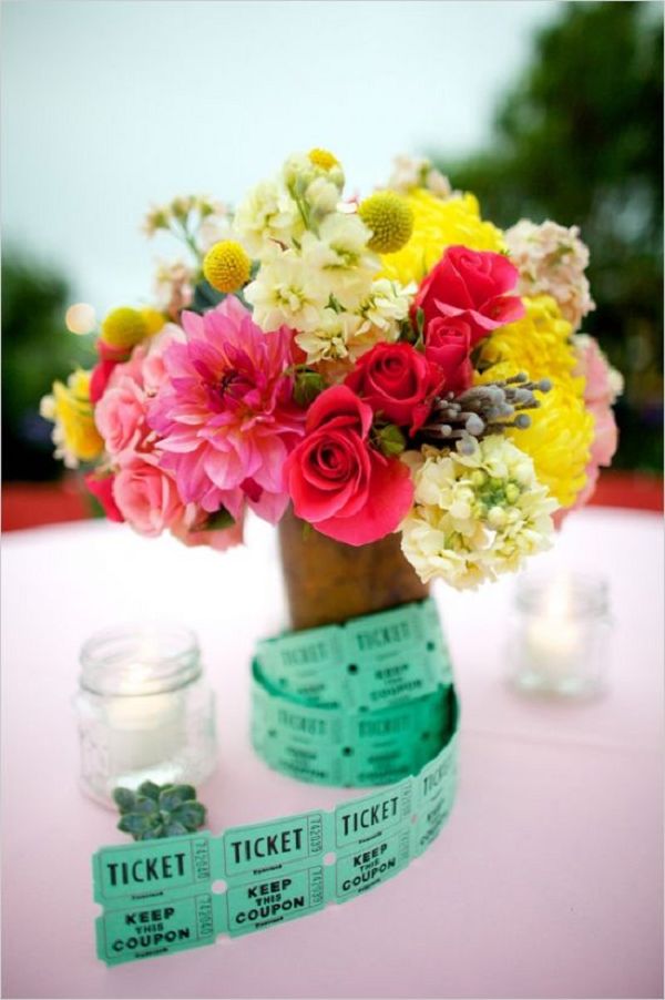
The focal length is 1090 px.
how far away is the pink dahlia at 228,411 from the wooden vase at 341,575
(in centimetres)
My estimate is 13 cm.
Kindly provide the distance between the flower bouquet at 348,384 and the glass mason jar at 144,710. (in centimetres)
20 cm or so.
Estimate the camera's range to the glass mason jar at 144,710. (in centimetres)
54 cm or so.
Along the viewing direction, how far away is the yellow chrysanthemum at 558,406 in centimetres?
Around 48 cm.
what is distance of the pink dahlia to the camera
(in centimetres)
Roughly 46 cm from the viewpoint.
